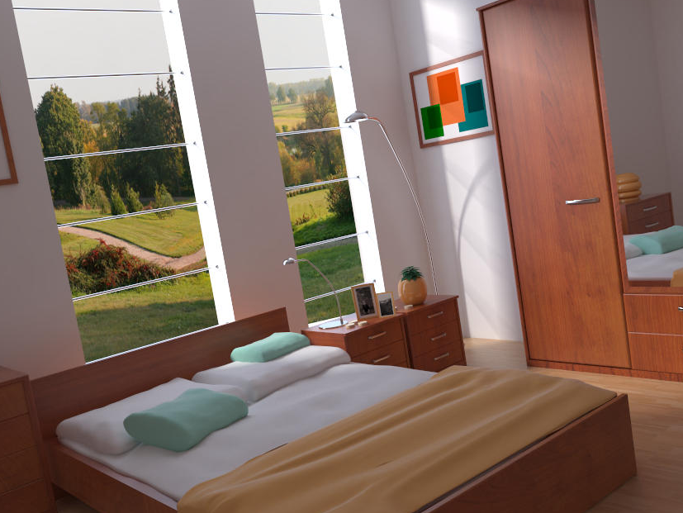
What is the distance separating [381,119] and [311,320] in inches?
93.7

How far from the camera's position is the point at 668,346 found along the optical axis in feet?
11.6

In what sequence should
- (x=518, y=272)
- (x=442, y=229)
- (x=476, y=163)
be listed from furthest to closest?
(x=442, y=229), (x=476, y=163), (x=518, y=272)

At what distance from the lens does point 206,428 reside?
2.77m

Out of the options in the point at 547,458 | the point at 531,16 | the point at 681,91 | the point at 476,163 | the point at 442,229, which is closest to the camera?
the point at 547,458

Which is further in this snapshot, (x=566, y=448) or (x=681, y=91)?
(x=681, y=91)

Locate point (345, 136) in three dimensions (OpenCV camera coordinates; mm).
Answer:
(27, -806, 4947)

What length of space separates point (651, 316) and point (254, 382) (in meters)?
1.93

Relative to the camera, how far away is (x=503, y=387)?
2.75 meters

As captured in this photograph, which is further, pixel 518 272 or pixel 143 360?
pixel 518 272

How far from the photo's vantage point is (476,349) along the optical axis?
474 centimetres

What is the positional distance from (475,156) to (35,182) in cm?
267

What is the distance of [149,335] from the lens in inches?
237

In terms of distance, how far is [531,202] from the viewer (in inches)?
156

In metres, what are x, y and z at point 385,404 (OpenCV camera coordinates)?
(0.16, 0.56, 2.76)

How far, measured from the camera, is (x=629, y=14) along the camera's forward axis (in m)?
3.38

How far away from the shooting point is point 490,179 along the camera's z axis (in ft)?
15.4

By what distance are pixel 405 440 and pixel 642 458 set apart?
39.3 inches

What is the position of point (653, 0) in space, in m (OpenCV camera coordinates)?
(1.37, -1.13, 3.29)

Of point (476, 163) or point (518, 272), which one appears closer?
point (518, 272)

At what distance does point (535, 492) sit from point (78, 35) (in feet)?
16.5

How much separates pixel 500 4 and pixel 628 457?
7.87ft

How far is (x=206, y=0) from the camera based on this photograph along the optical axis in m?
4.10
